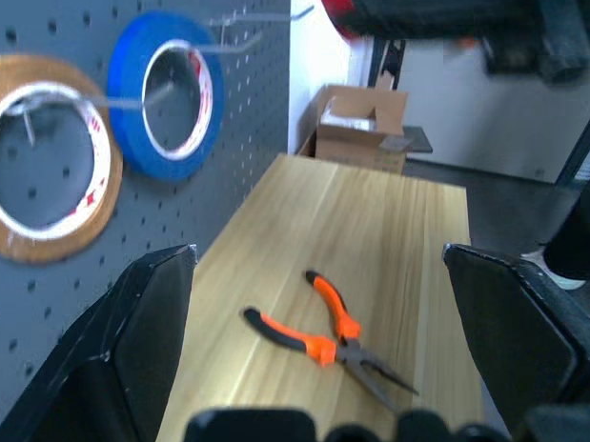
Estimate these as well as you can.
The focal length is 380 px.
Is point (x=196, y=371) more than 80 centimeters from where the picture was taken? no
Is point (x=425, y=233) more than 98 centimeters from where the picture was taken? no
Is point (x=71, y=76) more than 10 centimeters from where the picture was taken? yes
